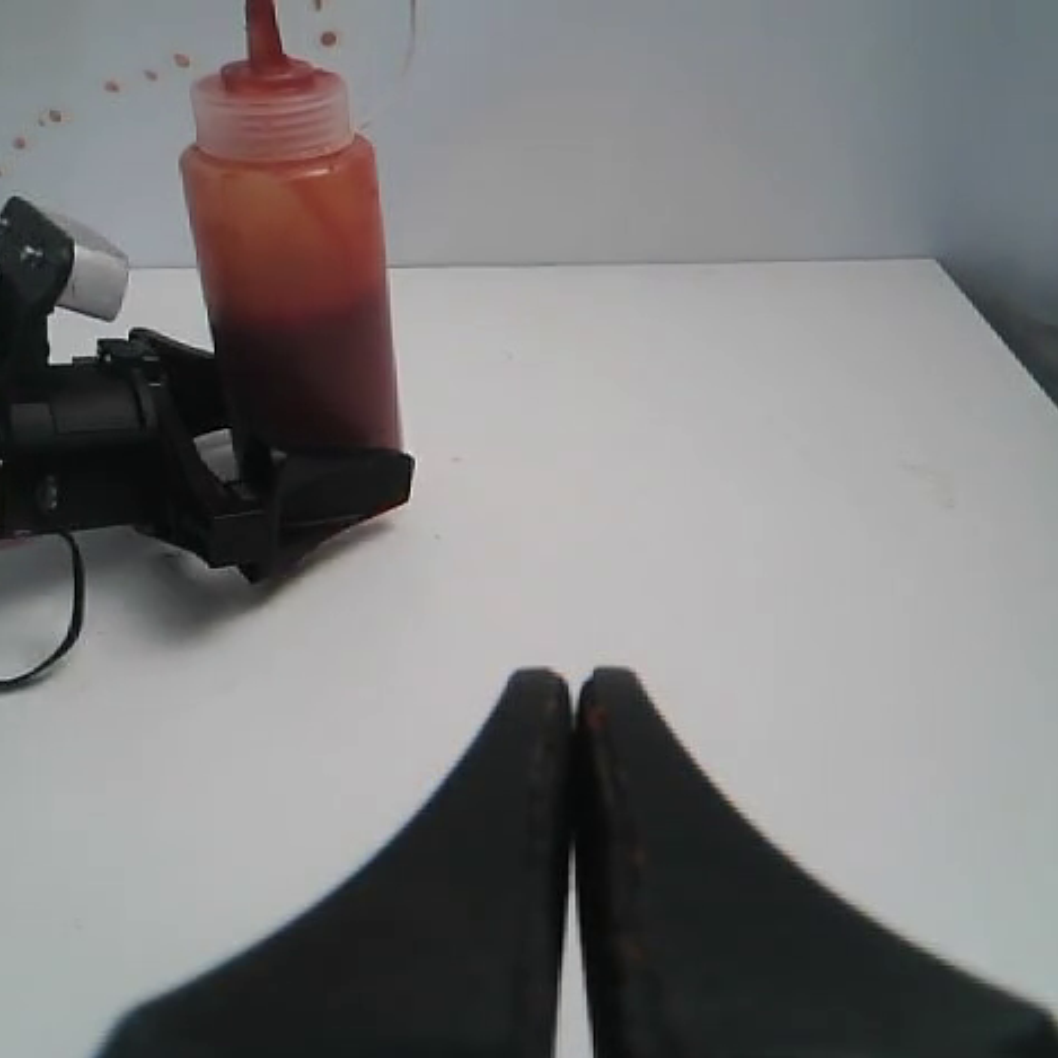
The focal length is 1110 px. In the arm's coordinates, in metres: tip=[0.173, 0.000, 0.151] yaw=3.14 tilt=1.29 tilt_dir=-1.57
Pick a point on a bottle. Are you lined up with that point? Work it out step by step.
Bottle: at (292, 271)
Spot straight below the gripper: below the image
Gap right in the image ≈ -0.100 m
Gap up in the image ≈ 0.321 m
Image right, in the arm's axes = (cos(yaw), sin(yaw)) = (cos(3.14), sin(3.14)) = (-1.000, 0.002)
Image up, in the arm's axes = (-sin(yaw), cos(yaw)) = (-0.002, -1.000)
Move = gap right * image right + gap up * image up = -0.100 * (-1.000, 0.002) + 0.321 * (-0.002, -1.000) = (0.099, -0.321) m
Target = tip + move = (0.173, 0.000) + (0.099, -0.321) = (0.272, -0.321) m
Length of the move = sqrt(0.099^2 + (-0.321)^2) = 0.336 m
Lined up (within 0.02 m)? 0.336 >= 0.02, so no
